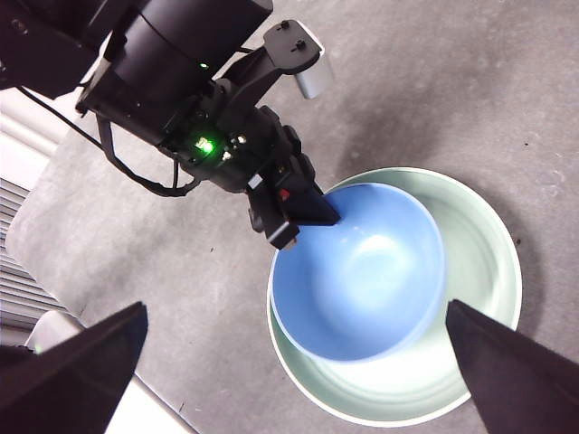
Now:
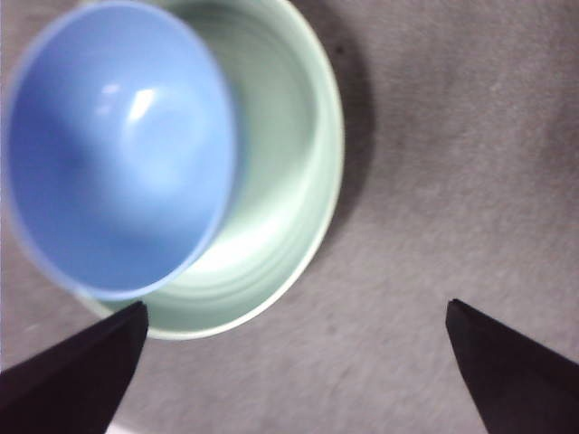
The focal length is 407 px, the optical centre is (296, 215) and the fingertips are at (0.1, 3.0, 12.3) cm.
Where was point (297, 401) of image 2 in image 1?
out of view
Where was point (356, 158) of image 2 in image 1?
[526, 319]
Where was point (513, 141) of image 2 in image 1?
out of view
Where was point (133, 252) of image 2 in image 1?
[335, 340]
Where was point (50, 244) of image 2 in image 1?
[284, 317]
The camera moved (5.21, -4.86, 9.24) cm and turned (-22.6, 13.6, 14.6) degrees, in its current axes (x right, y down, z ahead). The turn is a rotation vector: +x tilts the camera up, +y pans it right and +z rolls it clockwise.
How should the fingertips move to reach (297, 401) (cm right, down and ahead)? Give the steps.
Match in image 1: out of view, so can't triangulate
Depth ≈ 23.3 cm
Right of the camera = (x − centre x) × depth ÷ focal length = (297 − 296) × 23.3 ÷ 407 = 0.1 cm
Down from the camera = (y − centre y) × depth ÷ focal length = (401 − 215) × 23.3 ÷ 407 = 10.6 cm
From the fingertips = (right, down, depth) − fingertips = (0.1, 10.6, 23.3) − (0.1, 3.0, 12.3) = (0.0, 7.6, 11.0) cm
Between the fingers? no
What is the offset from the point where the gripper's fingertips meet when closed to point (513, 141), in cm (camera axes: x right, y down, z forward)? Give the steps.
Match in image 1: out of view, so can't triangulate
Depth ≈ 19.4 cm
Right of the camera = (x − centre x) × depth ÷ focal length = (513 − 296) × 19.4 ÷ 407 = 10.3 cm
Down from the camera = (y − centre y) × depth ÷ focal length = (141 − 215) × 19.4 ÷ 407 = -3.5 cm
From the fingertips = (right, down, depth) − fingertips = (10.3, -3.5, 19.4) − (0.1, 3.0, 12.3) = (10.2, -6.5, 7.1) cm
Between the fingers? no
